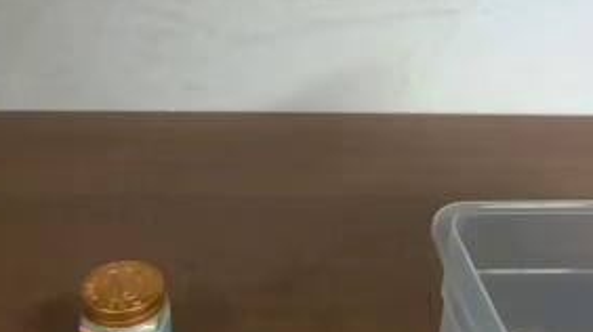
- Range to the spot at pixel (x=373, y=270)? Use inches. Leave out the unit.
= 16.8
- What depth would a depth sensor at the camera report for the spot at pixel (x=352, y=158)? Use inches. Leave out the unit.
= 22.2
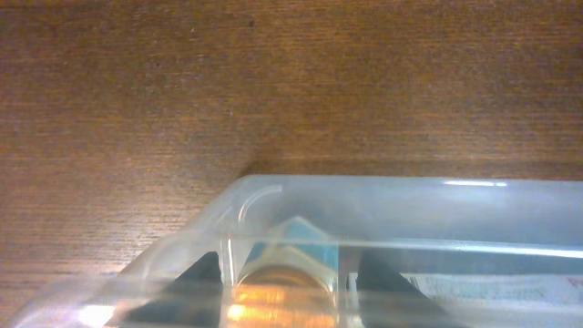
- Range to the spot at pixel (x=567, y=230)? Use inches. Leave out the unit.
= 5.4
- What depth would a depth sensor at the camera report for the spot at pixel (x=18, y=171)? Use inches. Leave out the unit.
= 6.9
